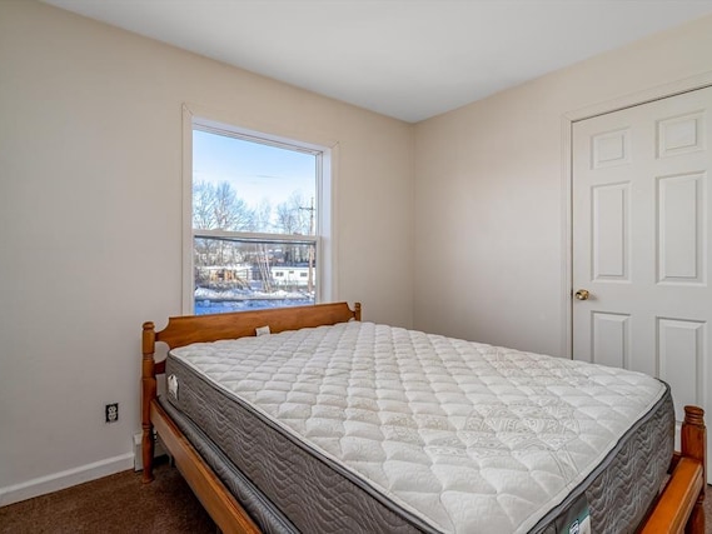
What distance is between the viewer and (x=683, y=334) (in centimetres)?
212

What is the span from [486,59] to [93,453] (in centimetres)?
334

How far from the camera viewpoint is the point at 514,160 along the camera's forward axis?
2.91 metres

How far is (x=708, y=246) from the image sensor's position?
79.8 inches

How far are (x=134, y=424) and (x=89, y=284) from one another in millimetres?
854

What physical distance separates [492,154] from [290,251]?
1790 mm

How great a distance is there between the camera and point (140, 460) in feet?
7.39

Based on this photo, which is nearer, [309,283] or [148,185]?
[148,185]

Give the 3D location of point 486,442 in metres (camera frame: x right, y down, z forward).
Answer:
(0.34, 0.46, 1.00)

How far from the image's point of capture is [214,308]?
2681mm

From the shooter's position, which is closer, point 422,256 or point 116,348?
point 116,348

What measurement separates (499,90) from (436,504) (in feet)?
9.88

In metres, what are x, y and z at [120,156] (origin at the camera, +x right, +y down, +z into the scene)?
(-1.34, -0.63, 2.23)

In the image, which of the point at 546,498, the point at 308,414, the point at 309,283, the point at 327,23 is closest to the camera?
the point at 546,498

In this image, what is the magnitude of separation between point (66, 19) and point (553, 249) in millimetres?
3221

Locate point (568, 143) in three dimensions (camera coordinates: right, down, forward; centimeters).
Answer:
(146, -85, 259)

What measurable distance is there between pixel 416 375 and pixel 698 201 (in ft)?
6.16

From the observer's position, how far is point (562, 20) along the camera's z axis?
2088 mm

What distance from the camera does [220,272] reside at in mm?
2711

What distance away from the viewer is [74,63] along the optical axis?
211cm

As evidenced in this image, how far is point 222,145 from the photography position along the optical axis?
8.94 feet

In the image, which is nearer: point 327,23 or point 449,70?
point 327,23

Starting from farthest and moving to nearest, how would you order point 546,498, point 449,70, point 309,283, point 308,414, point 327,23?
1. point 309,283
2. point 449,70
3. point 327,23
4. point 308,414
5. point 546,498
